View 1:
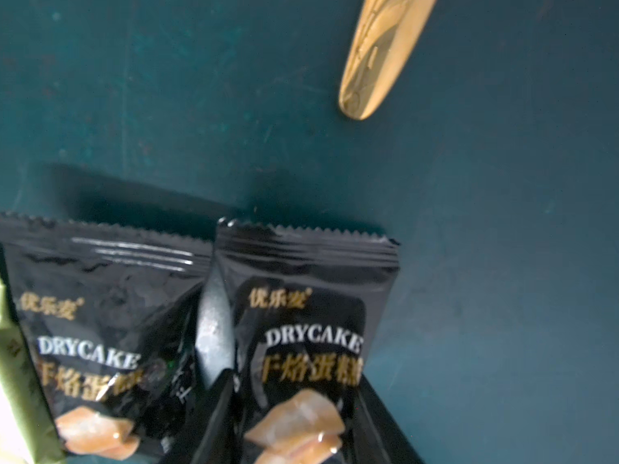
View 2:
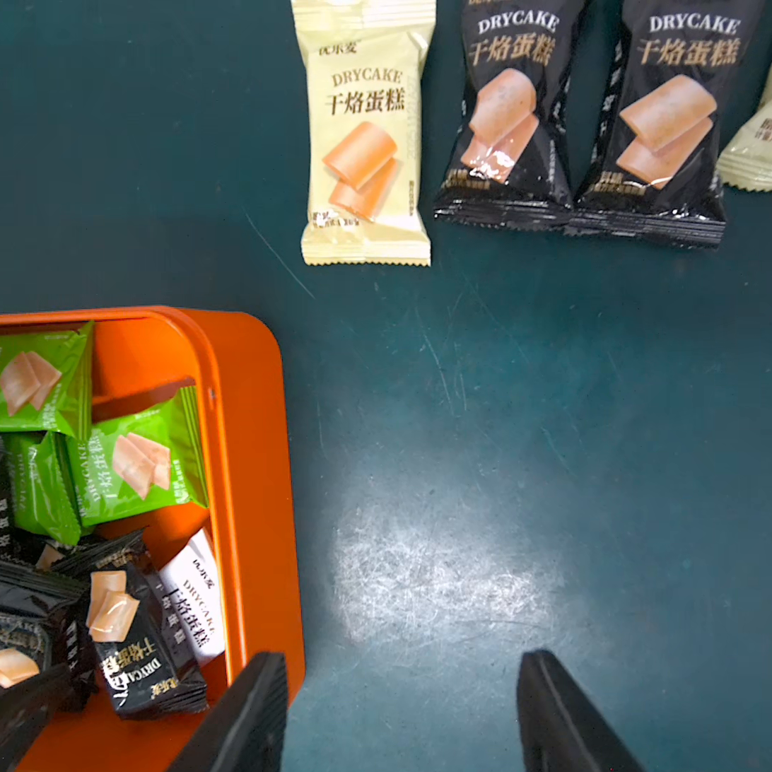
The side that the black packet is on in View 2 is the right.
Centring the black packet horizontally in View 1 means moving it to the right.
